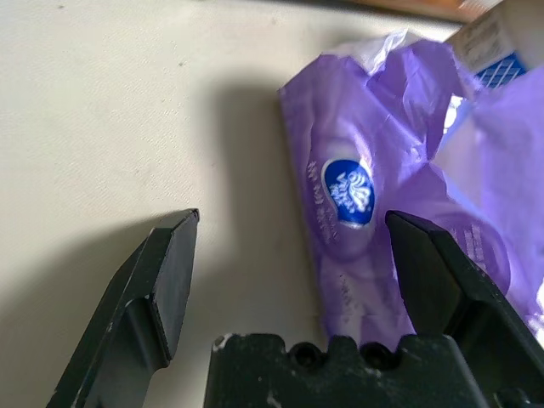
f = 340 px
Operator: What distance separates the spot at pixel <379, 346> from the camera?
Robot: Maybe 0.063 m.
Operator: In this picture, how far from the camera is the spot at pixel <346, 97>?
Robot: 0.120 m or so.
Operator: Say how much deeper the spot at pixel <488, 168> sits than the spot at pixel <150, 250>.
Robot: 0.055 m more distance.
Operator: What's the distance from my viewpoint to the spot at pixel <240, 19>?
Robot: I'd say 0.158 m.
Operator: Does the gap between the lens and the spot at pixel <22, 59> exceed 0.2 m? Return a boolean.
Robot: false
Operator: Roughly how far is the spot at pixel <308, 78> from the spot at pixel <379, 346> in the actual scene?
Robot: Just about 0.097 m.
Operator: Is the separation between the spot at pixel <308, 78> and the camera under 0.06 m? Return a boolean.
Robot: false
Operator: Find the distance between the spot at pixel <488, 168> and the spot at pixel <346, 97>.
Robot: About 0.067 m apart.
